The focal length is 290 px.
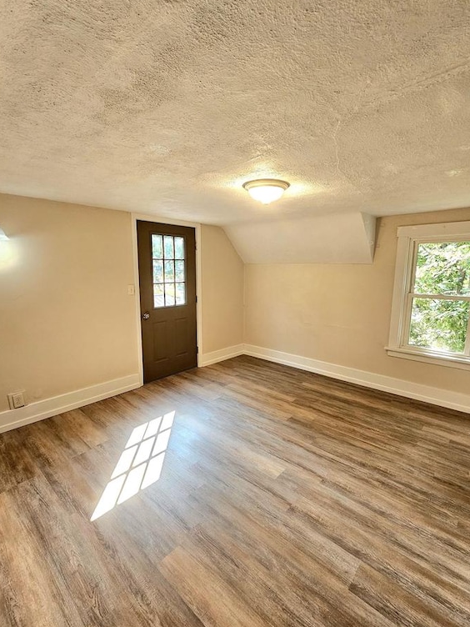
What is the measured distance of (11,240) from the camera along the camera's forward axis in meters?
2.66

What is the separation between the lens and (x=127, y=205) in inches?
122

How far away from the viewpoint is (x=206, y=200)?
9.15 feet

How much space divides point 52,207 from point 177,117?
224 centimetres

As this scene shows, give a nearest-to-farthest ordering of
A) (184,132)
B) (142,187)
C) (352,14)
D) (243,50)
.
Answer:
(352,14)
(243,50)
(184,132)
(142,187)

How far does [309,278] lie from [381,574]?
132 inches

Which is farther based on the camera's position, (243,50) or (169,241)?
(169,241)

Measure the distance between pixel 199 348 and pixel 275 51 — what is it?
396 cm

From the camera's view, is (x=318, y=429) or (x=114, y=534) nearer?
(x=114, y=534)

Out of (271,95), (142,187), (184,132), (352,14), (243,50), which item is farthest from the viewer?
(142,187)

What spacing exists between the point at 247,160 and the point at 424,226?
2460mm

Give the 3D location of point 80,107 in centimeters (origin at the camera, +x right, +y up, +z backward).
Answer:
(-64, 85, -119)

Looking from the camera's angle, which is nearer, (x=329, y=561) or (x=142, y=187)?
(x=329, y=561)

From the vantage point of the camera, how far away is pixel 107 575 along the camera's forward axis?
4.90 ft

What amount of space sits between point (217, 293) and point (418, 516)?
11.7 ft

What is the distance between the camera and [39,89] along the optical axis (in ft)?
3.51

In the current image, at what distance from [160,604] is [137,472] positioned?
0.97 meters

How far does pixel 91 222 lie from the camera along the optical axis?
3164mm

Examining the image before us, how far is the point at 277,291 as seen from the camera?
4.69m

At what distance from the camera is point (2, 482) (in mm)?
2135

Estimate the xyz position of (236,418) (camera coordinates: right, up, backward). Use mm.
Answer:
(15, -1080, -2994)

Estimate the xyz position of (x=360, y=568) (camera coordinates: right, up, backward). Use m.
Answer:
(0.66, -1.34, -1.53)

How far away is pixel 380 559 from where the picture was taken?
1.58m
